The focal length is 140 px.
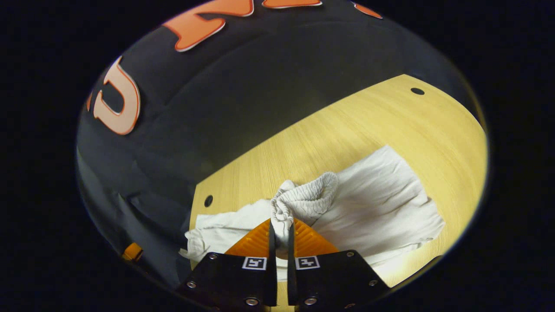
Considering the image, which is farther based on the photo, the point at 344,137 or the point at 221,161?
the point at 221,161

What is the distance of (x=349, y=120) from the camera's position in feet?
1.439

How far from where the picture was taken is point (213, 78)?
1.090 ft

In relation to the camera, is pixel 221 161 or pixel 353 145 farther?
pixel 221 161

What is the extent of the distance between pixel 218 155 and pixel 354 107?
0.630 meters

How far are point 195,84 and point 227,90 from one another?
119 mm

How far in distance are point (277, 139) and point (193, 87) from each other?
1.337 feet

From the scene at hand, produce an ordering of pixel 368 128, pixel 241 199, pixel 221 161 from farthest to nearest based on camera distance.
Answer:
pixel 221 161, pixel 241 199, pixel 368 128

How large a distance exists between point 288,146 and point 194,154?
43.0 centimetres

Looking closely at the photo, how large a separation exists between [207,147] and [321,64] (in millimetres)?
592

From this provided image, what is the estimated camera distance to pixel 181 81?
0.295 m

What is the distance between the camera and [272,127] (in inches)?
22.07

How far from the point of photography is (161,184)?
57.1 cm

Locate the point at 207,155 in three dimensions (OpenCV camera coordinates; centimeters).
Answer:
(-32.8, -2.2, 58.0)

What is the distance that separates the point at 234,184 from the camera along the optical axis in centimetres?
54.9

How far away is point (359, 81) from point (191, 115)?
2.227 ft

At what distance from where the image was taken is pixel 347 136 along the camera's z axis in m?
0.411

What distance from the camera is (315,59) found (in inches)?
13.40

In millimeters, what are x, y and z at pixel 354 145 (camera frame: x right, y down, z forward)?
(232, -47, 375)

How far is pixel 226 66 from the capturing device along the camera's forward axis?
313mm

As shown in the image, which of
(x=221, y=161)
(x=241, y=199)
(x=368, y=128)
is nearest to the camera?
(x=368, y=128)

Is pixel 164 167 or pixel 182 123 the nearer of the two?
pixel 182 123

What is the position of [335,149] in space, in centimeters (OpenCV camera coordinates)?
(17.9, -3.5, 40.6)
